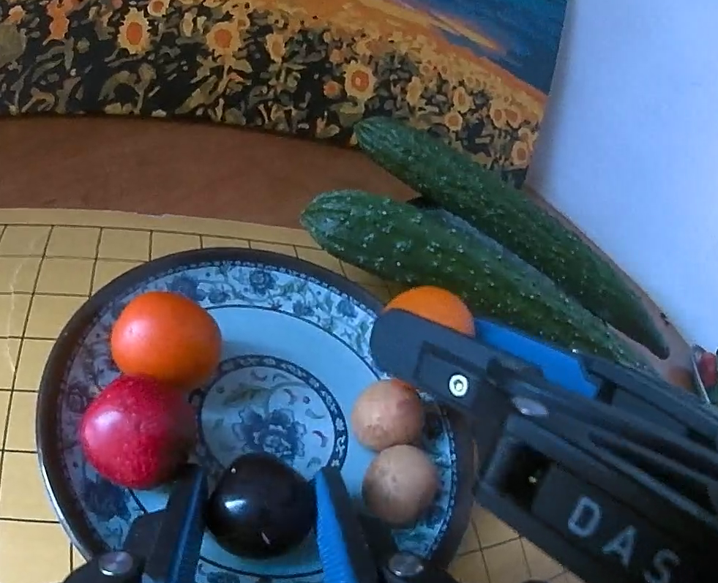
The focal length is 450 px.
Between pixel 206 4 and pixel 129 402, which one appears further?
pixel 206 4

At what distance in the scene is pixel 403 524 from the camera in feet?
0.414

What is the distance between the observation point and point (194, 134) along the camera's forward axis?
28.6 cm

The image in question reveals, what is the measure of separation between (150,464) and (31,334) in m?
0.081

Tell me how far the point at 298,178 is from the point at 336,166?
0.047 m

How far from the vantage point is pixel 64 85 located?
0.238 metres

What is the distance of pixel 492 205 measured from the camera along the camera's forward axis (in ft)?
0.860

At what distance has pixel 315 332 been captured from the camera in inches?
7.18

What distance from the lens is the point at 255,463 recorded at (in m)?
0.107

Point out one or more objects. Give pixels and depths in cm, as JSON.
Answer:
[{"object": "red fruit", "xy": [137, 431], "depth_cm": 9.3}, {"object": "orange tomato", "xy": [166, 340], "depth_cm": 11.6}, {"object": "dark plum", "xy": [261, 506], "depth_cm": 10.0}, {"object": "blue patterned plate", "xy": [247, 311], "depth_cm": 17.4}]

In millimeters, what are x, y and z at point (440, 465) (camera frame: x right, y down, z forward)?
(32, 62, 154)

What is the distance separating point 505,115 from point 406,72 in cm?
12.2

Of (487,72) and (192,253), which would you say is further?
(487,72)

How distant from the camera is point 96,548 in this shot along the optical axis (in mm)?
82

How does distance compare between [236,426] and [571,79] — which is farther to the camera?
[571,79]

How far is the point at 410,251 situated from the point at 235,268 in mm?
72

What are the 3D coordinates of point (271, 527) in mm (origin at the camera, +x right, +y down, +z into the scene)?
(-20, 58, 99)

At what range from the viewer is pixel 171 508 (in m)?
0.086
